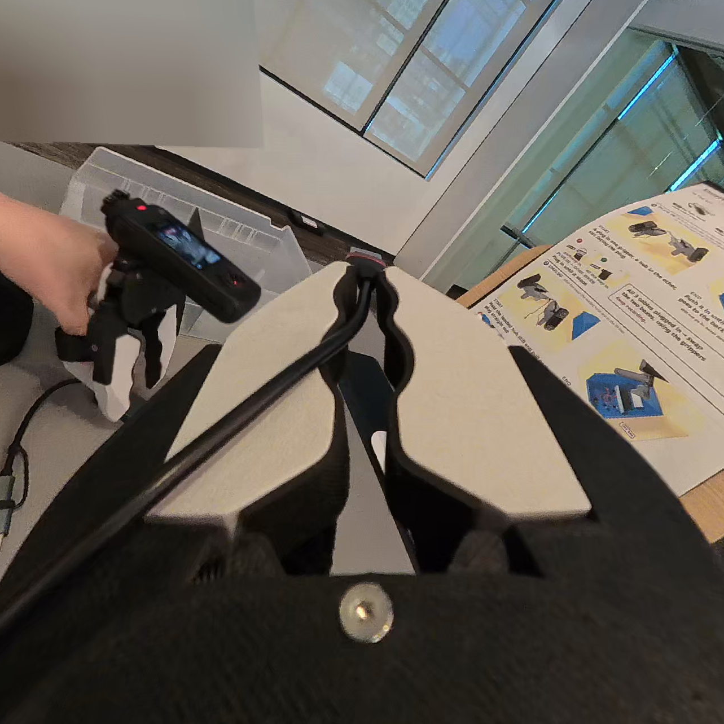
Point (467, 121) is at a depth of three hundred twenty-six centimetres.
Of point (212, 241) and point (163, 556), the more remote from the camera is point (212, 241).
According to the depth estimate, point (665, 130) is four hundred ten centimetres from the camera.
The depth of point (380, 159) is three hundred twenty centimetres.
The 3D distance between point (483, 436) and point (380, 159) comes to three hundred forty-nine centimetres.
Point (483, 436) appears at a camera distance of eight centimetres.
